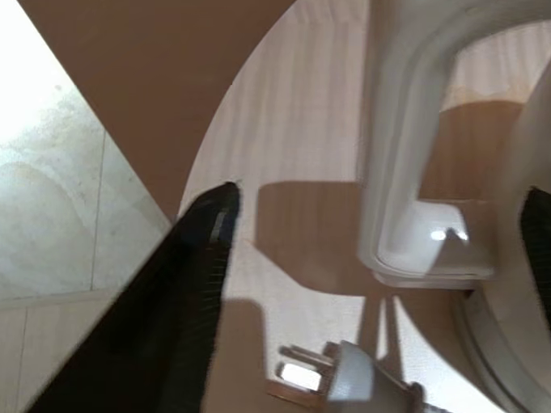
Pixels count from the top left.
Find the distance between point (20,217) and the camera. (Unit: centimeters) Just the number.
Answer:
121.0
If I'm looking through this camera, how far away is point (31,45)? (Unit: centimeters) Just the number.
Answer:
142.7
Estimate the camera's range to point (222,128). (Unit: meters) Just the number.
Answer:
0.301
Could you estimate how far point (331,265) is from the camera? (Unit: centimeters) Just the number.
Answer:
26.0
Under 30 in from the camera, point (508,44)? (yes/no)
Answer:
yes
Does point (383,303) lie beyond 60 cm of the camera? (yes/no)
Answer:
no
